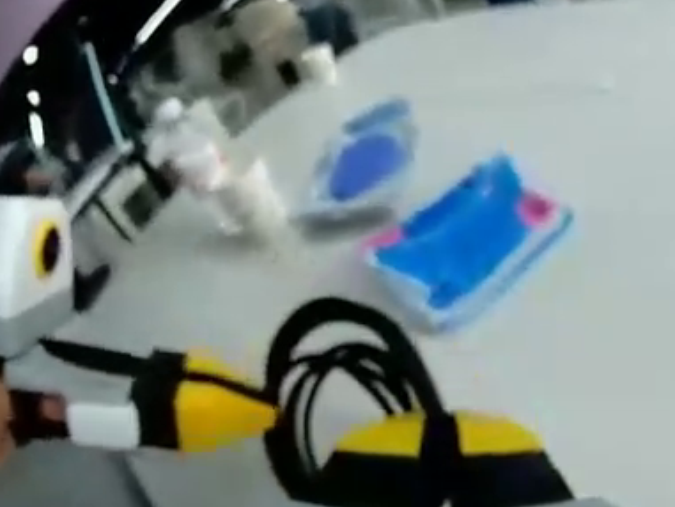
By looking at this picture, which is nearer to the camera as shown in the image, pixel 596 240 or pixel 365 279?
pixel 596 240

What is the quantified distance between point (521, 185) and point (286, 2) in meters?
4.96

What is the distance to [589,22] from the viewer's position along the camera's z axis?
19.42 inches

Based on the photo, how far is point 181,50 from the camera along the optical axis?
4.29m

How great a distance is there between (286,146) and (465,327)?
0.47m

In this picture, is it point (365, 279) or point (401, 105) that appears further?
point (401, 105)

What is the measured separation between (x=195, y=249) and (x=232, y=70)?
4982 millimetres

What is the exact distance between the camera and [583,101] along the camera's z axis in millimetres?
321

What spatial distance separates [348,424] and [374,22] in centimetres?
308.1

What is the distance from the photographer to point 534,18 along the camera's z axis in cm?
61.4

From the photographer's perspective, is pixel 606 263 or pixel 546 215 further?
pixel 546 215

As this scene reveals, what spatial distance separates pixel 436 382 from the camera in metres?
0.20

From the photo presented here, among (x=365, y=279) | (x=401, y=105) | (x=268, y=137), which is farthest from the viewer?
(x=268, y=137)

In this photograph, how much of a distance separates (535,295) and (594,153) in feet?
0.53

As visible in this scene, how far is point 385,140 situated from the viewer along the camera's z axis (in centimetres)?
41.0

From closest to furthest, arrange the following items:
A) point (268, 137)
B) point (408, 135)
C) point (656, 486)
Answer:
1. point (656, 486)
2. point (408, 135)
3. point (268, 137)

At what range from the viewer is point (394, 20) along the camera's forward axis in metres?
2.51

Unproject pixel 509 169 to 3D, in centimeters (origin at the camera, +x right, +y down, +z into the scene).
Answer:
(12.2, -6.2, 24.6)

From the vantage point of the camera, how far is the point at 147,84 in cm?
419.8

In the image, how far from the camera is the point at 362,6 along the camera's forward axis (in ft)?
8.35

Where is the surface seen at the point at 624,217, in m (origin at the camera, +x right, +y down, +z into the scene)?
(0.196, -0.025, 0.204)

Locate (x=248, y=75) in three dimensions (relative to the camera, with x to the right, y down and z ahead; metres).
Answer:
(-1.311, -2.342, 4.611)

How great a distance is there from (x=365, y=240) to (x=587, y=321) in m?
0.19
